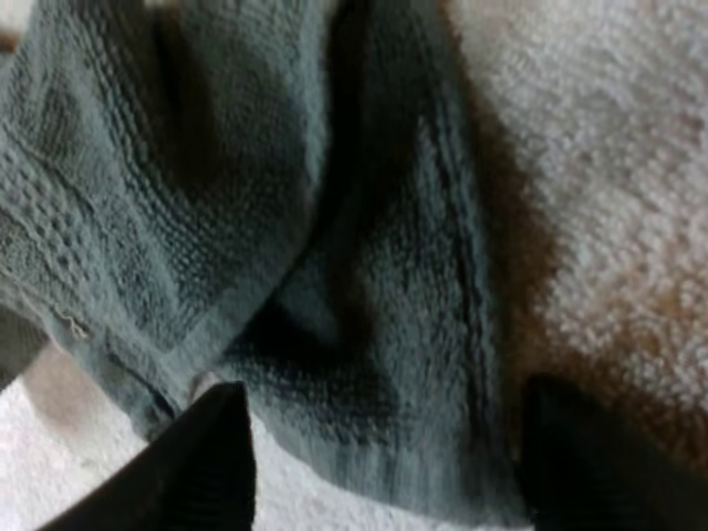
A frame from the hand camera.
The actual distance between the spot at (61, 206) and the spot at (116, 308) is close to 0.027 meters.
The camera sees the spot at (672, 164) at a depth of 0.093 meters.
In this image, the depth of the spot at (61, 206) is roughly 0.159 meters.
